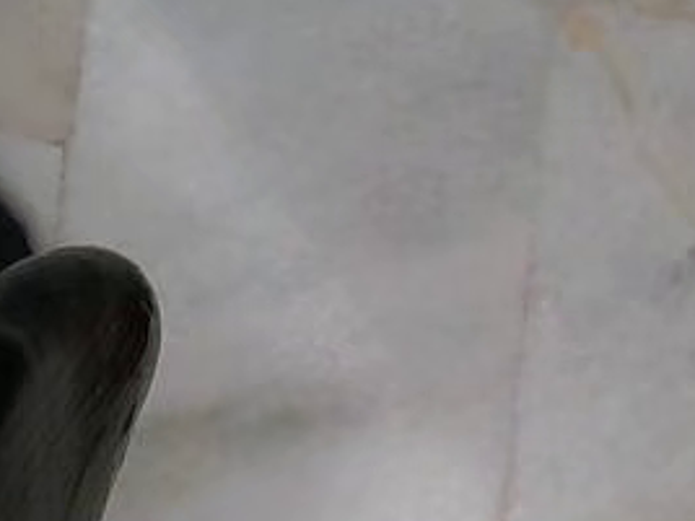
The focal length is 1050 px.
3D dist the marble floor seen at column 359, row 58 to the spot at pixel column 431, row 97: 6 centimeters.
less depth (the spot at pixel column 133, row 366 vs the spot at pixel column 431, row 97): The spot at pixel column 133, row 366.
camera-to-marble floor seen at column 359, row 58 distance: 74 centimeters.
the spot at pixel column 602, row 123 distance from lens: 74 centimeters.
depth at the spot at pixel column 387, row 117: 73 centimeters.
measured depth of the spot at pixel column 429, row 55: 74 centimeters.
